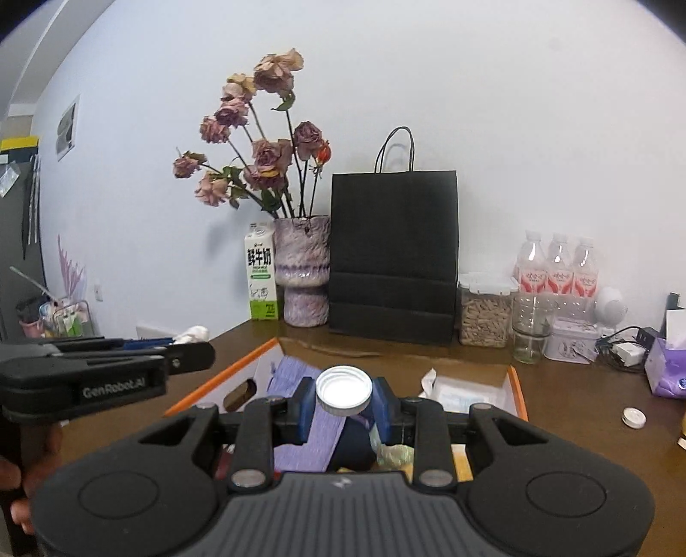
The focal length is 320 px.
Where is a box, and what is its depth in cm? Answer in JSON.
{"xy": [240, 369], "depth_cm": 38.2}
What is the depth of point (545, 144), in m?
0.502
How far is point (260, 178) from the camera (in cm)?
54.2
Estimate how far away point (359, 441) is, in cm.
30.7
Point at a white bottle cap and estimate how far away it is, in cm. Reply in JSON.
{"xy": [343, 389], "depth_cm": 14.3}
